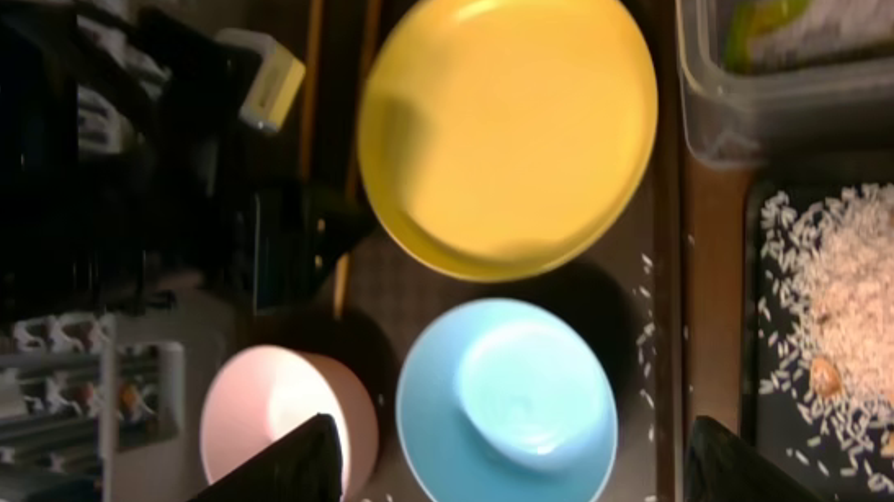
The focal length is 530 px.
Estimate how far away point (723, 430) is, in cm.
8.5
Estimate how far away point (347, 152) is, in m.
0.37
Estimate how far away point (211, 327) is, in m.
0.36
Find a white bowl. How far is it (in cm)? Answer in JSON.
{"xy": [277, 385], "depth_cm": 35.3}
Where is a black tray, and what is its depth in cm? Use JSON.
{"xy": [612, 295], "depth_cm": 29.4}
